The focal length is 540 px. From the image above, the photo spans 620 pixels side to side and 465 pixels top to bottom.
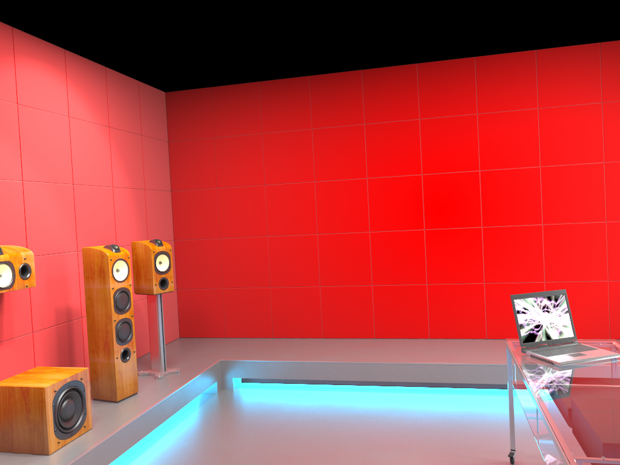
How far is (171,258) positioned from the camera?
4209 millimetres

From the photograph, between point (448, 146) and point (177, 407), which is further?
point (448, 146)

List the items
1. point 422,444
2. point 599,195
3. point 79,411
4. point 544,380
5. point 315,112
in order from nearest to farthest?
1. point 544,380
2. point 79,411
3. point 422,444
4. point 599,195
5. point 315,112

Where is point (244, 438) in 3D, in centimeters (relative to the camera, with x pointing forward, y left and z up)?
(350, 42, -134)

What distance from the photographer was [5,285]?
3.05 m

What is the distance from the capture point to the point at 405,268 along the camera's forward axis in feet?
16.2

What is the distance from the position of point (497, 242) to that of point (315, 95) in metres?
2.14

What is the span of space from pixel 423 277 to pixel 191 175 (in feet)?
8.16

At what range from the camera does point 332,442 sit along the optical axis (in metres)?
3.36

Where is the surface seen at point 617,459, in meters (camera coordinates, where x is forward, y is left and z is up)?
(1.52, -0.87, -0.64)

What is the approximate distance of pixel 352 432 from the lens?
138 inches

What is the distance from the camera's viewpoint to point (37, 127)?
3.66 meters

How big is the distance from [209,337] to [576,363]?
3.75m

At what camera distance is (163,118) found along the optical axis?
537 centimetres

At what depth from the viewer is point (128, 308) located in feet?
12.1

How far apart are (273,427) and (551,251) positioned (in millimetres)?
2783

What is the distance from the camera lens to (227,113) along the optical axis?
5.28 meters

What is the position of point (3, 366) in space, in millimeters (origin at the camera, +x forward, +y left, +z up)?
(3297, 1880, -820)

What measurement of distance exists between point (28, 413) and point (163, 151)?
308 centimetres

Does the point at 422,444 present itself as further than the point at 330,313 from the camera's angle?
No

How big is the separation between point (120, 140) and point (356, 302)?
8.40 feet

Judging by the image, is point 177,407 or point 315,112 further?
point 315,112

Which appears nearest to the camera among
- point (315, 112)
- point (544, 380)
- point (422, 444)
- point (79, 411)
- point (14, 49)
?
point (544, 380)
